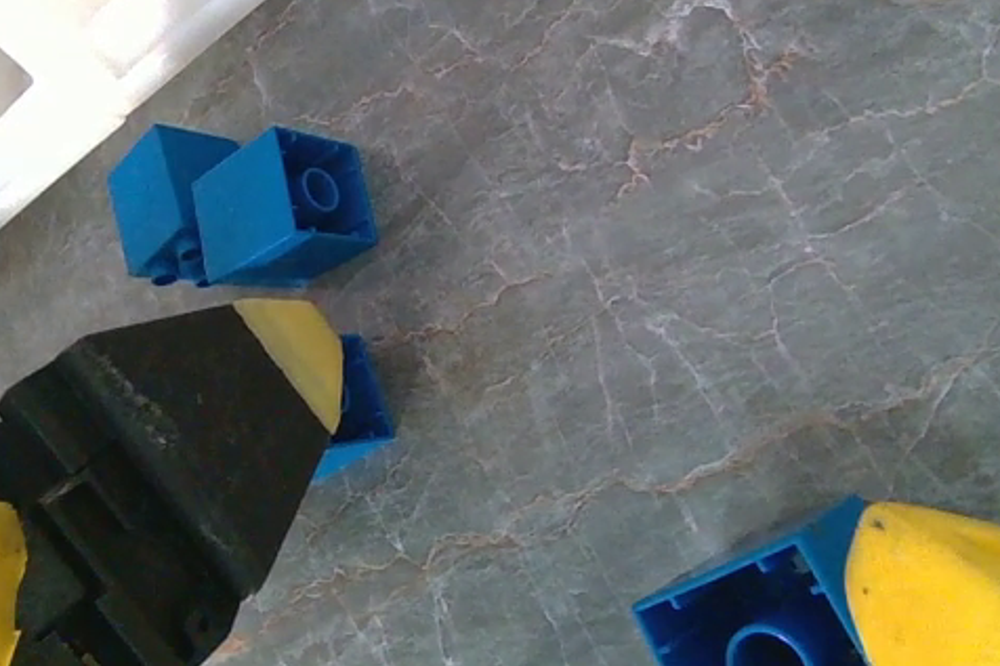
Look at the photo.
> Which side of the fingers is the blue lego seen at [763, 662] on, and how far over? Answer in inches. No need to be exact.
That's 2 inches right.
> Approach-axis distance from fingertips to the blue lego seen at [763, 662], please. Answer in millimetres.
Approximately 16 millimetres.
